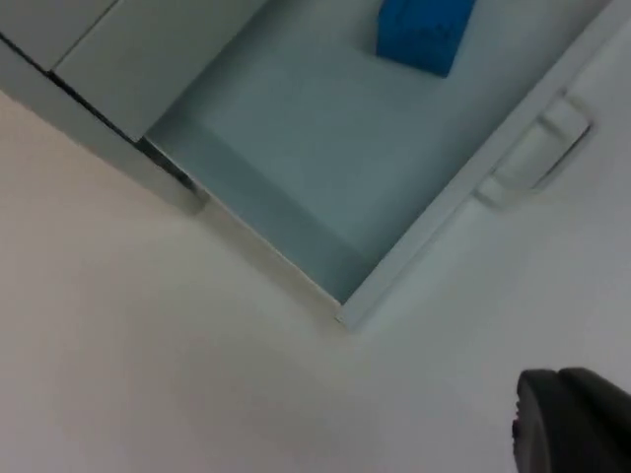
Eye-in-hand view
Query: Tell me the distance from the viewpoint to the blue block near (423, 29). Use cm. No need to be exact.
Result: 36 cm
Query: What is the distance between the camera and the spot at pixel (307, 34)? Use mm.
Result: 429 mm
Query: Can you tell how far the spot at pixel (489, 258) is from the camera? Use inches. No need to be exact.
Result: 15 in
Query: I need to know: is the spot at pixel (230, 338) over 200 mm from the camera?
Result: Yes
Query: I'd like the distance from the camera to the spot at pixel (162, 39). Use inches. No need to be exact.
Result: 12 in
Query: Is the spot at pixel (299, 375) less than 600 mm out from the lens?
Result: Yes
